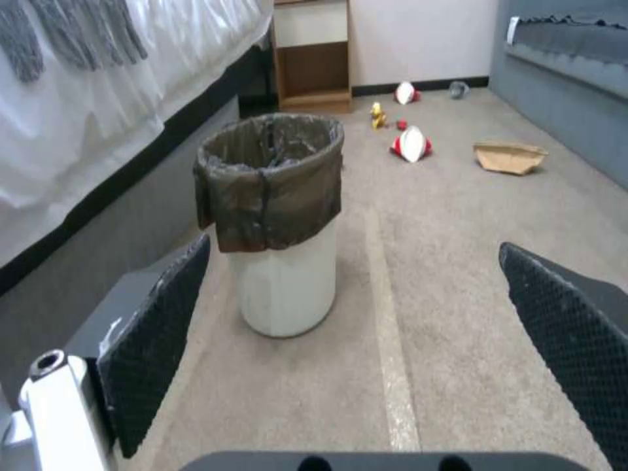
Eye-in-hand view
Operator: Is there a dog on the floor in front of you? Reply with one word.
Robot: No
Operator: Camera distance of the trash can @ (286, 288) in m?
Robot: 0.525 m
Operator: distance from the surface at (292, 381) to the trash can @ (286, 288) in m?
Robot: 0.111 m
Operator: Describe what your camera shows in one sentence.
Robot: Between two dark gripper fingers, a white bin with a dark plastic liner stands on a beige floor, with white plastic sheeting on the left, a wooden cabinet at the back, and several small items, including red-and-white ones and a brown tray-like one, scattered farther away.
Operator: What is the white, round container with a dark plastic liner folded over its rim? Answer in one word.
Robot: Bin
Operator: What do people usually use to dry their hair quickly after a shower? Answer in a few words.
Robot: A hair dryer
